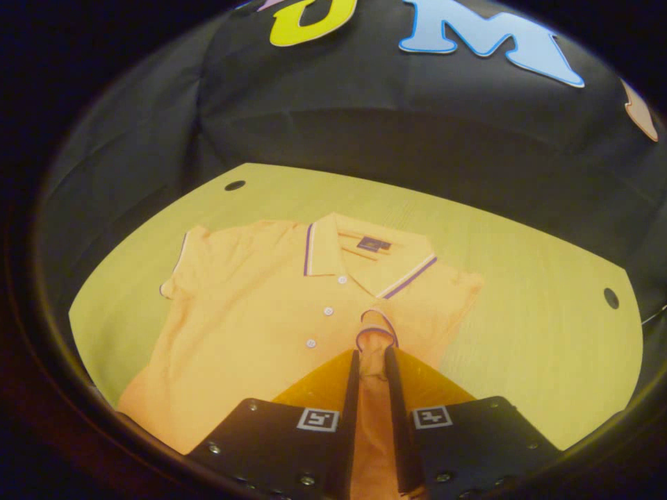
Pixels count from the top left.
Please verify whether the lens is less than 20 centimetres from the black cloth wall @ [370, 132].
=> no
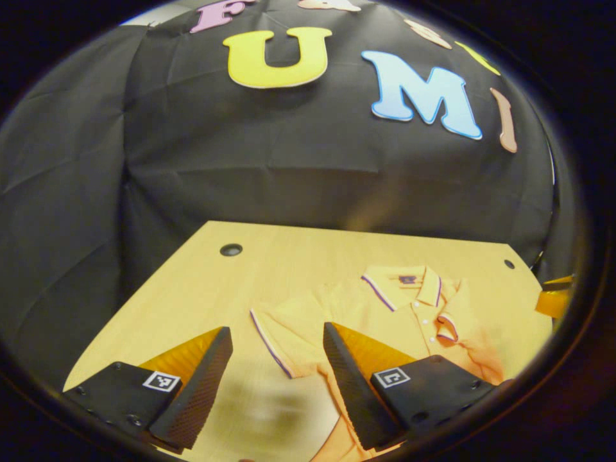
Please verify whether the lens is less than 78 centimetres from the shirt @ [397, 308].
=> yes
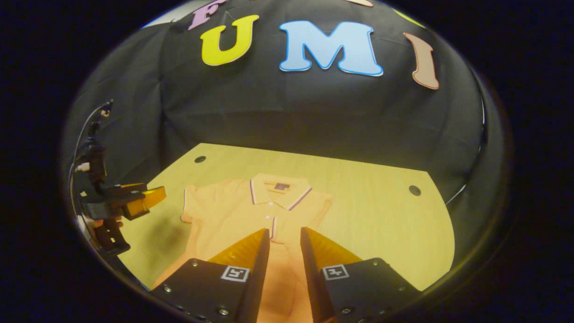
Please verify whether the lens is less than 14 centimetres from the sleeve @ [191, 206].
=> no
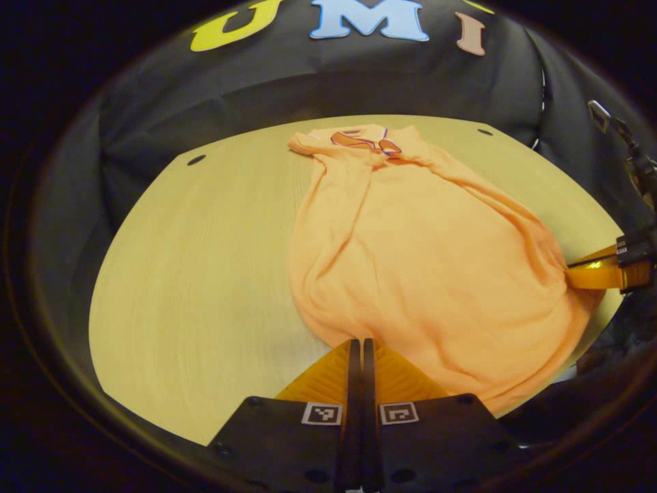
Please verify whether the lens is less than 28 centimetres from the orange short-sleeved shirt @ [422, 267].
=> yes
